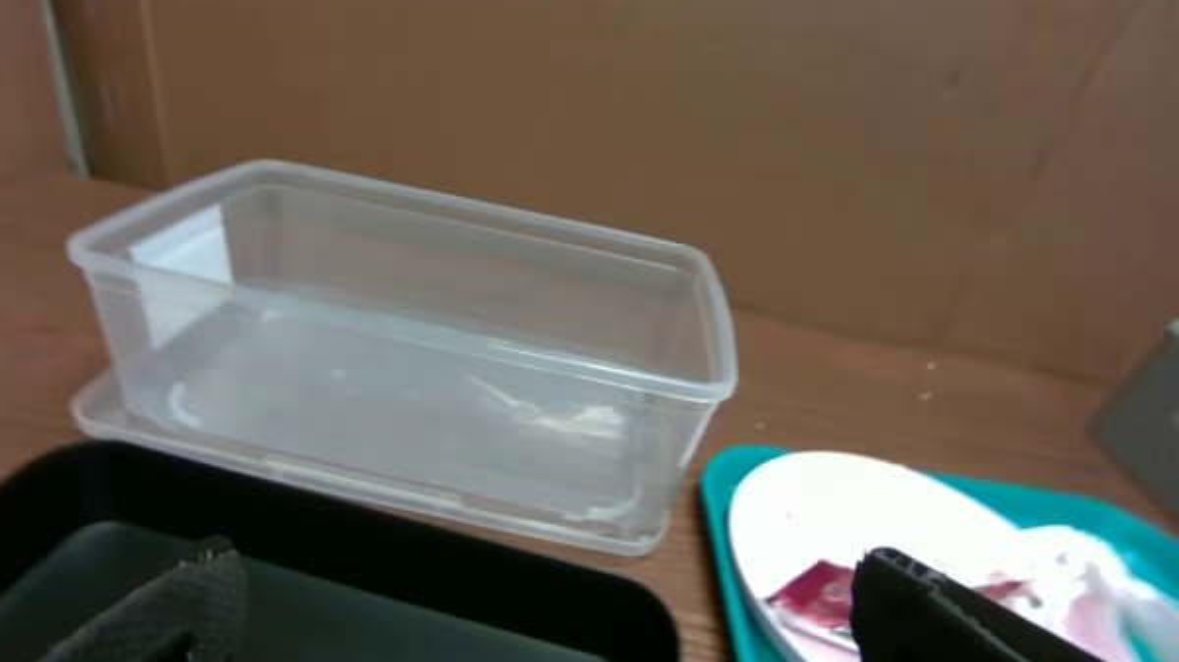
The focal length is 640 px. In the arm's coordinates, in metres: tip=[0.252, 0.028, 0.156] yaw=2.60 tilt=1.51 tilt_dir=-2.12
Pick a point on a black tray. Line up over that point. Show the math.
Black tray: pixel (403, 609)
Going straight down, the gripper lands: below the image
Offset right in the image ~ -0.033 m
Offset up in the image ~ 0.115 m
Image right, in the arm's axes = (cos(yaw), sin(yaw)) = (cos(2.60), sin(2.60)) = (-0.857, 0.516)
Image up, in the arm's axes = (-sin(yaw), cos(yaw)) = (-0.516, -0.857)
Move = offset right * image right + offset up * image up = -0.033 * (-0.857, 0.516) + 0.115 * (-0.516, -0.857) = (-0.031, -0.116) m
Target = tip + move = (0.252, 0.028) + (-0.031, -0.116) = (0.221, -0.088) m
Distance to move = sqrt((-0.031)**2 + (-0.116)**2) = 0.120 m
Already lined up (within 0.02 m)? 0.120 >= 0.02, so no
